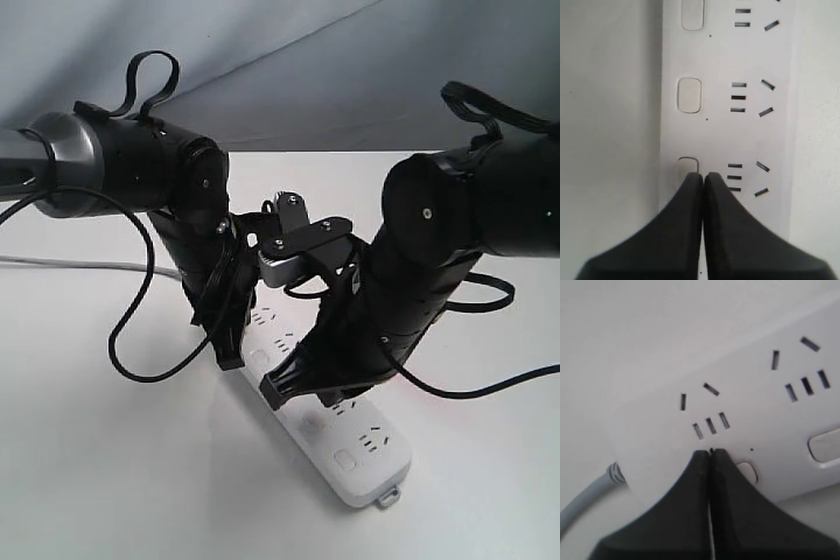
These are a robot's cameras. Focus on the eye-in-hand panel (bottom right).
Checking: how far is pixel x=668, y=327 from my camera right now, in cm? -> about 14.6 cm
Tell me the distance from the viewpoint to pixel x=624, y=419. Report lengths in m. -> about 0.130 m
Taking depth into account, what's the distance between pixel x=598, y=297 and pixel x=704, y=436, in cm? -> about 9.6 cm
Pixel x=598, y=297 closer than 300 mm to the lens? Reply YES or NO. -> YES
